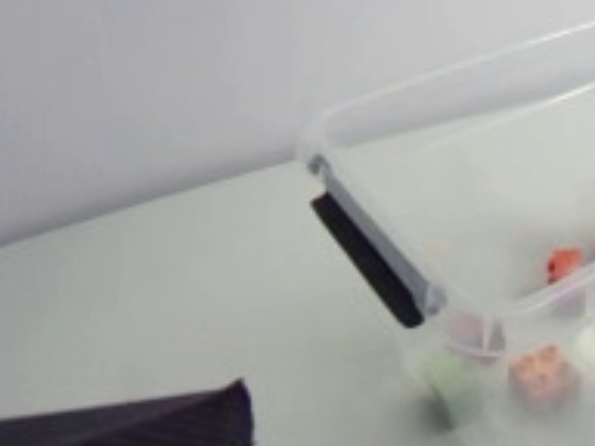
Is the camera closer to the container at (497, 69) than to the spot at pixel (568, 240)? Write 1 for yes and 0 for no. 1
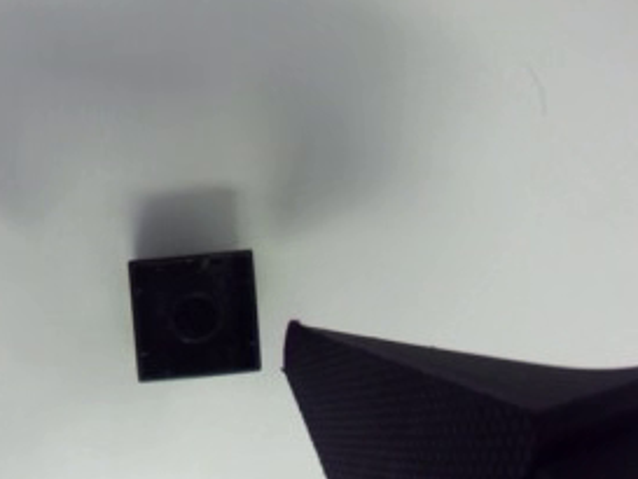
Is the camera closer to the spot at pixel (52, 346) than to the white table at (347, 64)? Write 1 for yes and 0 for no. 1
